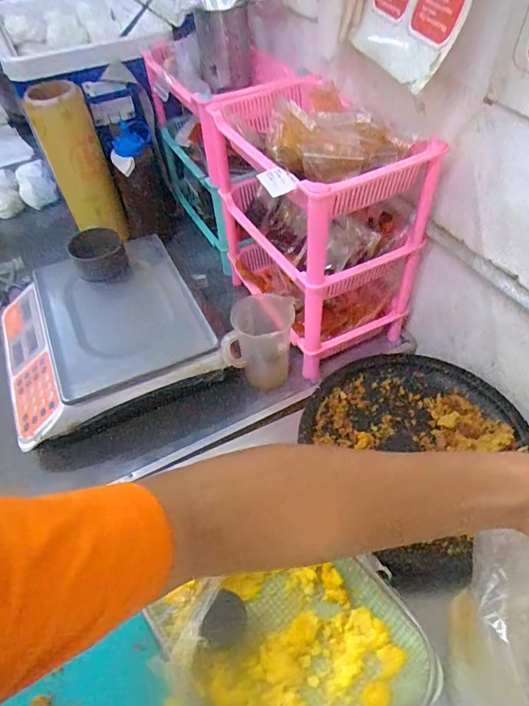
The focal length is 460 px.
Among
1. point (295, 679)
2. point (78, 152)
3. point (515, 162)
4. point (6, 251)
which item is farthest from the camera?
point (6, 251)

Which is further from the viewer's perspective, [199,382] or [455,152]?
[199,382]

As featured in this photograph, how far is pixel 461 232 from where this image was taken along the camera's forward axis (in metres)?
0.616

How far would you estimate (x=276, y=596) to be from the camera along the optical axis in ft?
1.743

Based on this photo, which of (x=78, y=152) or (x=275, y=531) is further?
(x=78, y=152)

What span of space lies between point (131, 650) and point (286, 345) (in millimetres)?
416

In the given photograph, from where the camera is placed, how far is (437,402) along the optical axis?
64.8 cm

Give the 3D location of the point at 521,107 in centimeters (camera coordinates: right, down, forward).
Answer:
(27.1, -25.9, 48.7)

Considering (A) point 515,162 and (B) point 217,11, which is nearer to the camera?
(A) point 515,162

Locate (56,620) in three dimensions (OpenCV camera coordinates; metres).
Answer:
(-0.104, 0.133, 0.229)

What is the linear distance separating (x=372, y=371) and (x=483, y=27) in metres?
0.414

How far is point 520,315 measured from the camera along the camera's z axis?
58.4 cm

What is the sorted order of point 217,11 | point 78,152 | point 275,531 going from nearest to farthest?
point 275,531 < point 217,11 < point 78,152

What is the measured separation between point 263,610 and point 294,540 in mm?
278

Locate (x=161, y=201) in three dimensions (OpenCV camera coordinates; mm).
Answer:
(-214, -314, 954)

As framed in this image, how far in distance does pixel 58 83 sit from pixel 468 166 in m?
0.661

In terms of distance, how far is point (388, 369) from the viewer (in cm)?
67.0

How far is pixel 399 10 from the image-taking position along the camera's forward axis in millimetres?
562

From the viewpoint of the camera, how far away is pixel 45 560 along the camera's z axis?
232mm

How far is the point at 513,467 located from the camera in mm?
297

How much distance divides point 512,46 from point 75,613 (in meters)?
0.621

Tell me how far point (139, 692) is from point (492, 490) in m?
0.408

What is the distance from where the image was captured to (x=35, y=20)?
0.810m
